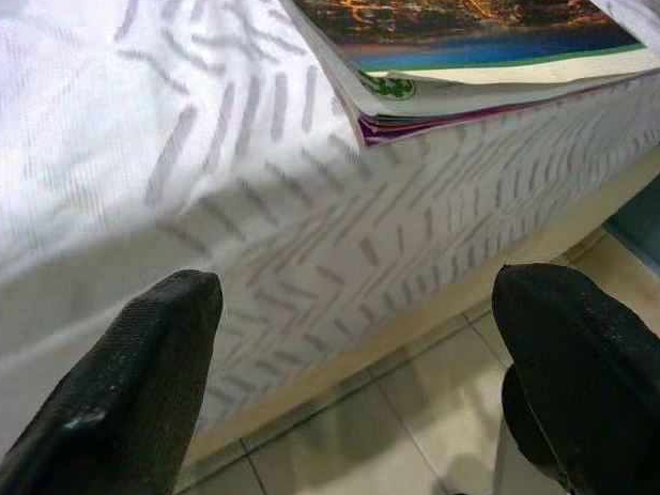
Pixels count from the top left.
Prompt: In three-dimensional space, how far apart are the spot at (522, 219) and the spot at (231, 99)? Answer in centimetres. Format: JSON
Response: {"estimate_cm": 25.0}

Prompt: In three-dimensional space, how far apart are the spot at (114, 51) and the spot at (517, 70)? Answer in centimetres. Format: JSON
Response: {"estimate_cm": 16.8}

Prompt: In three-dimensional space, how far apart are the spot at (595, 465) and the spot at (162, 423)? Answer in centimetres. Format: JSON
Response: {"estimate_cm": 6.6}

